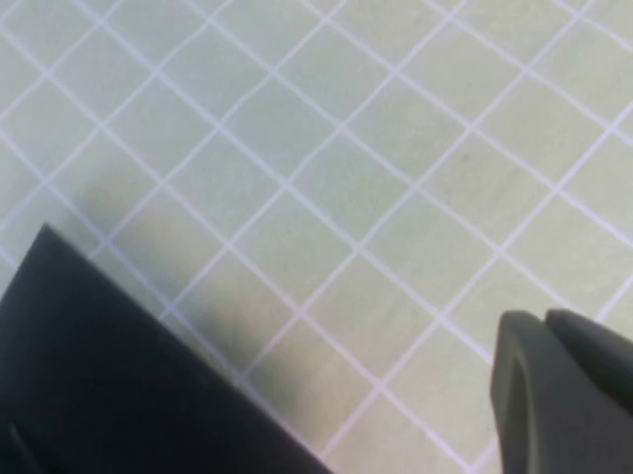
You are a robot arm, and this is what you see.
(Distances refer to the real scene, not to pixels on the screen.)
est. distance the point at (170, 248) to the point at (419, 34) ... 17.5 cm
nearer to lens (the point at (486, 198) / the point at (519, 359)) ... the point at (519, 359)
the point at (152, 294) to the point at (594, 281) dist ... 20.5 cm
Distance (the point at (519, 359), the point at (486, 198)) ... 20.7 cm
